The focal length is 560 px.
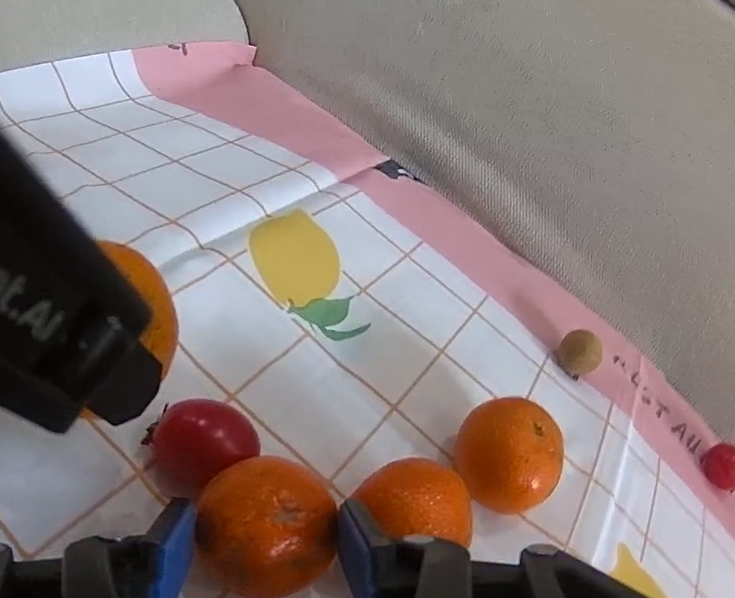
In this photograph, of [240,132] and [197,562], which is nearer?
[197,562]

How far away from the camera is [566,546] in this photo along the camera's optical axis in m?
0.219

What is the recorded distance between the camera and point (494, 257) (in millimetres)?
360

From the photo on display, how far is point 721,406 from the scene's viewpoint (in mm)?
381

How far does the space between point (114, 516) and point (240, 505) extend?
0.059 metres

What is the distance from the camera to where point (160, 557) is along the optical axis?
0.300 ft

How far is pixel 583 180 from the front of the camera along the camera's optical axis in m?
0.401

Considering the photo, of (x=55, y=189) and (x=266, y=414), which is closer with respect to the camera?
(x=266, y=414)

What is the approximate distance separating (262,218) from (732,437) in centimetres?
38.7

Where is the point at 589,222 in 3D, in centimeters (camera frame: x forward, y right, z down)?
(40.4, 16.7, -6.0)

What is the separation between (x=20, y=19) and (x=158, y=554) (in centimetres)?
39.4

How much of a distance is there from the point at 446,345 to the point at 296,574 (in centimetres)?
17.0

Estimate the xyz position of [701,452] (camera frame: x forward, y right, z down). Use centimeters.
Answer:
(33.3, 23.3, 9.3)

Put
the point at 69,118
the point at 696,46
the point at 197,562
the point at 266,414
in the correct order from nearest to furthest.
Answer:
the point at 197,562 → the point at 266,414 → the point at 69,118 → the point at 696,46

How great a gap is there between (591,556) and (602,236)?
0.825ft

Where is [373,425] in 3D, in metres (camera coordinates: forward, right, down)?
(0.227, 0.003, 0.051)

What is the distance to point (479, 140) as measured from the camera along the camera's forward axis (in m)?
0.425

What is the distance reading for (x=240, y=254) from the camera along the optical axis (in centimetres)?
26.0

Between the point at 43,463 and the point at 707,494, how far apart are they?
364mm

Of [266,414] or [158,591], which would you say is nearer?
[158,591]

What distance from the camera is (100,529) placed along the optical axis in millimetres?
151

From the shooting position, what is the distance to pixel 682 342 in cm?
38.9

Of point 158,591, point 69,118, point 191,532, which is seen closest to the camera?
point 158,591
